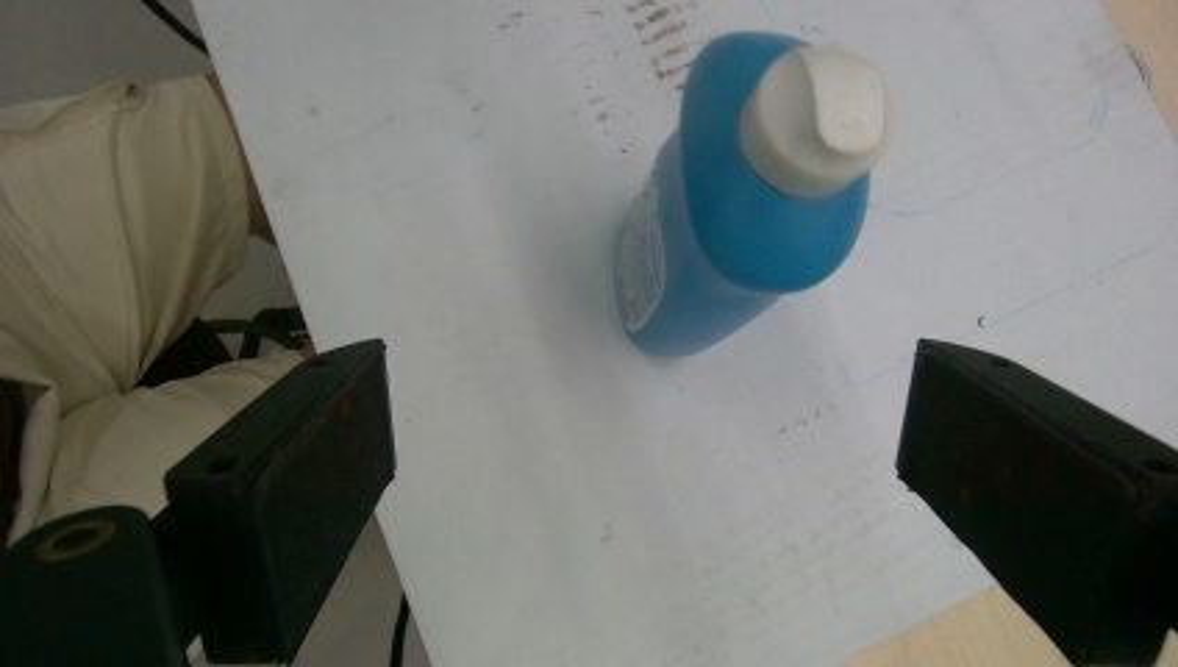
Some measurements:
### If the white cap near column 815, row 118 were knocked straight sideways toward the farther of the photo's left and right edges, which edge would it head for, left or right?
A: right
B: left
B

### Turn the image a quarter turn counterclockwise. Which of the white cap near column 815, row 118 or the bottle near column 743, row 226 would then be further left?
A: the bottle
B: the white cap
B

